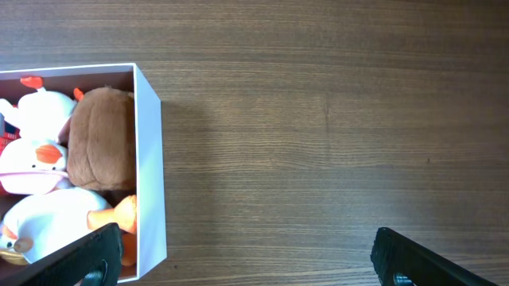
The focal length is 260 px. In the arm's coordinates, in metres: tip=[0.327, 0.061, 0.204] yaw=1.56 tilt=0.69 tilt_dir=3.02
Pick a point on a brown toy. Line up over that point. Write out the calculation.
Brown toy: pixel (101, 161)
Where the gripper would land: (235, 218)
Offset right in the image: about -0.125 m
Offset up in the image: about 0.051 m
Image right, in the arm's axes = (cos(yaw), sin(yaw)) = (cos(1.56), sin(1.56)) = (0.011, 1.000)
Image up, in the arm's axes = (-sin(yaw), cos(yaw)) = (-1.000, 0.011)
Move = offset right * image right + offset up * image up = -0.125 * (0.011, 1.000) + 0.051 * (-1.000, 0.011) = (-0.052, -0.124) m
Goal = tip + move = (0.327, 0.061) + (-0.052, -0.124) = (0.275, -0.063) m
Distance to move = sqrt((-0.052)^2 + (-0.124)^2) = 0.134 m
Lined up already (within 0.02 m)? 0.134 >= 0.02, so no
